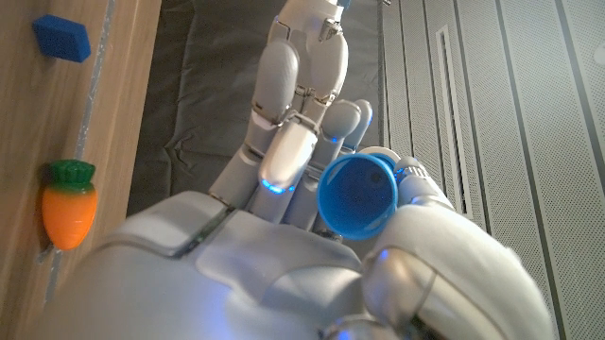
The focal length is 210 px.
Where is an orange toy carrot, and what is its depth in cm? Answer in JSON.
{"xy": [70, 194], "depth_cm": 20.6}
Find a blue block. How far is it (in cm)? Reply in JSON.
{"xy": [61, 36], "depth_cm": 18.8}
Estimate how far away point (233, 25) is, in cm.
62.9
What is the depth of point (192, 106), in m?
0.550
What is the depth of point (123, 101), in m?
0.381
